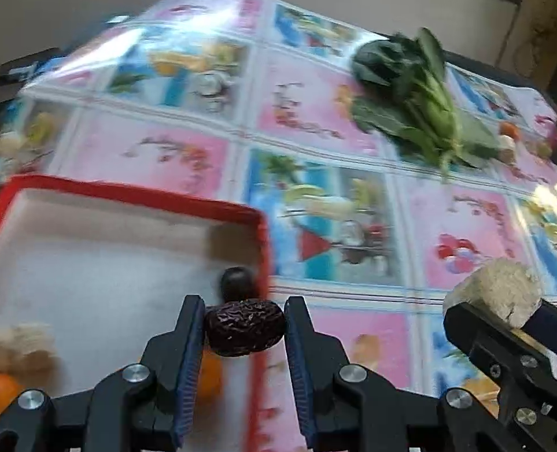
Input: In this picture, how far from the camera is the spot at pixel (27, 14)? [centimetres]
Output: 90.0 centimetres
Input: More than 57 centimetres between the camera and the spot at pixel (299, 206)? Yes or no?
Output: no
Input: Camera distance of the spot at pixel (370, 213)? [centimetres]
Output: 28.3 centimetres
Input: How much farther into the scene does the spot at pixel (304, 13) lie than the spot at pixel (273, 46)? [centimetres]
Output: 7.5 centimetres
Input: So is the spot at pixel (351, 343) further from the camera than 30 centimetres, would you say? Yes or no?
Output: no
